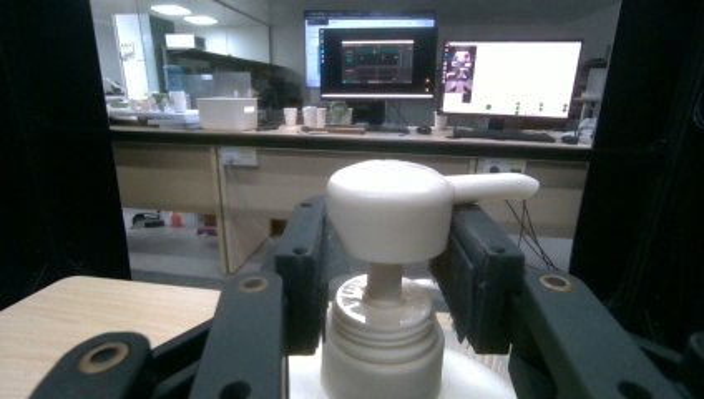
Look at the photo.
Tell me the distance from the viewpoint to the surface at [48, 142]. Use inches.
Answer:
The camera is 48.6 in from the surface at [48, 142].
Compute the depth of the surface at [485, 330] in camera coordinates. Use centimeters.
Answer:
It's roughly 7.6 cm from the lens.
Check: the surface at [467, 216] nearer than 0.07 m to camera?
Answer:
no
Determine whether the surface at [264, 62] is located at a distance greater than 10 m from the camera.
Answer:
no
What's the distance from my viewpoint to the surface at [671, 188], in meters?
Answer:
1.022 m or so.
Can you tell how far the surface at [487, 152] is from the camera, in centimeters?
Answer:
It's roughly 109.9 cm from the lens.
